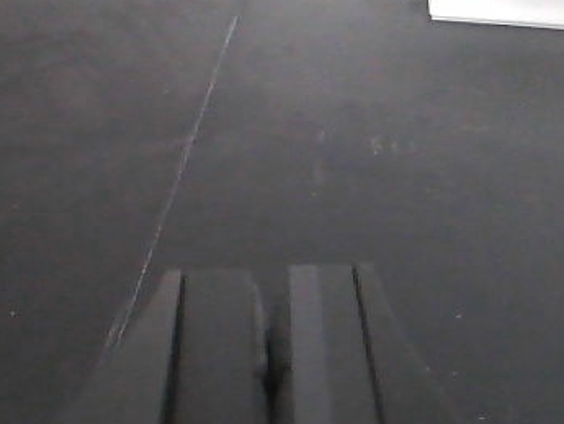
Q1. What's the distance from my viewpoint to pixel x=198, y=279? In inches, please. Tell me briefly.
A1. The camera sees pixel x=198, y=279 at a depth of 4 in.

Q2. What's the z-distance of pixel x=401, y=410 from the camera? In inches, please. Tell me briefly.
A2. Pixel x=401, y=410 has a depth from the camera of 3 in.

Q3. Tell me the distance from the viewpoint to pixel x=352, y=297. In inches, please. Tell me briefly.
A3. Along the camera's viewing axis, pixel x=352, y=297 is 4 in out.

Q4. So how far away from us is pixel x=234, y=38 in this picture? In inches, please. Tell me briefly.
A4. The picture puts pixel x=234, y=38 at a depth of 21 in.

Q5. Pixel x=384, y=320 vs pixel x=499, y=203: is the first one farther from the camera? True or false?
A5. false

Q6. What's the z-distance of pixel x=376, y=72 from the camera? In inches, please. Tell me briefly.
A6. Along the camera's viewing axis, pixel x=376, y=72 is 20 in out.

